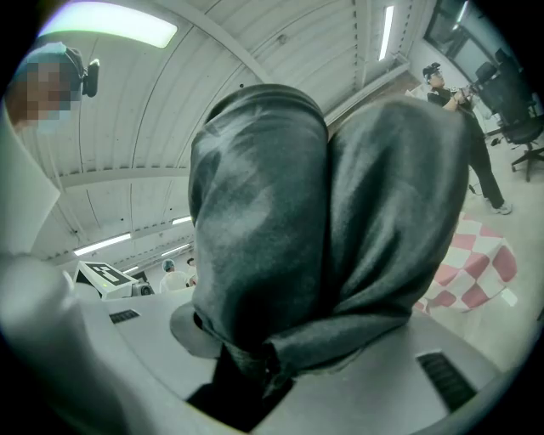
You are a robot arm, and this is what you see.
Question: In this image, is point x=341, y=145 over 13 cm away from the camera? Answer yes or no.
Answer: No

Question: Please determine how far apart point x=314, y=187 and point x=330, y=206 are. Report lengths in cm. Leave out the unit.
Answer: 2.0

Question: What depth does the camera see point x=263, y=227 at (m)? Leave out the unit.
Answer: 0.080

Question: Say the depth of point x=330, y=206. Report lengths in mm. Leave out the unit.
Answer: 96

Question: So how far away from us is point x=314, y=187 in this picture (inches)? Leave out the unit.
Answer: 3.6

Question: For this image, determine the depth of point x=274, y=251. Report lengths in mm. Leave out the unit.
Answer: 79

